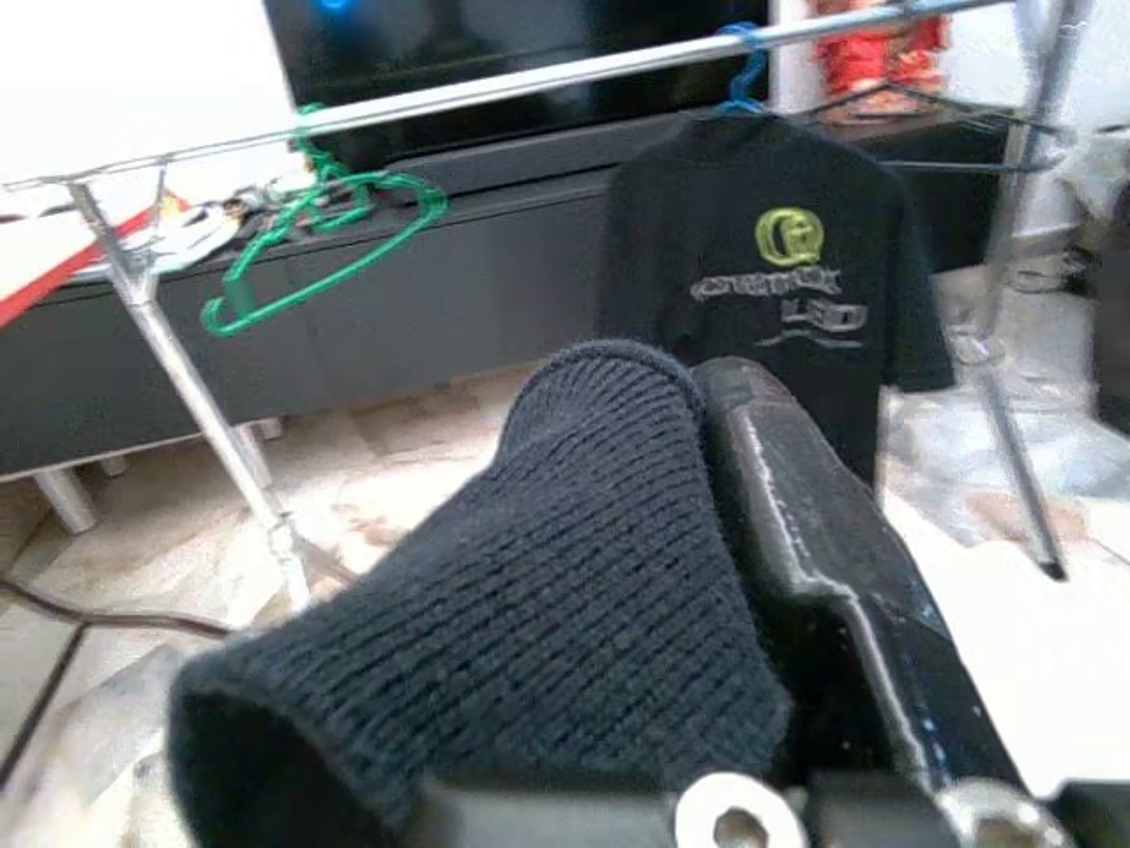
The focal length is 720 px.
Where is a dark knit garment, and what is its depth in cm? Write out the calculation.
Pixel: (558, 622)
Edge pixels: (234, 643), (724, 549)
Span in pixels = sqrt((724 - 234)^2 + (643 - 549)^2) = 499 px
Real span: about 4.8 cm
Depth = focal length * real span / span in pixels = 720 * 4.8 / 499 = 6.9 cm
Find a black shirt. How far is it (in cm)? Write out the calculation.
Pixel: (763, 242)
Edge pixels: (614, 179), (951, 365)
Span in pixels = sqrt((951 - 614)^2 + (365 - 179)^2) = 385 px
Real span: about 43.7 cm
Depth = focal length * real span / span in pixels = 720 * 43.7 / 385 = 81.7 cm
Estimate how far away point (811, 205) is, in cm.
78.3
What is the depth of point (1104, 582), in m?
1.23
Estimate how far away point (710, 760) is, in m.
0.07
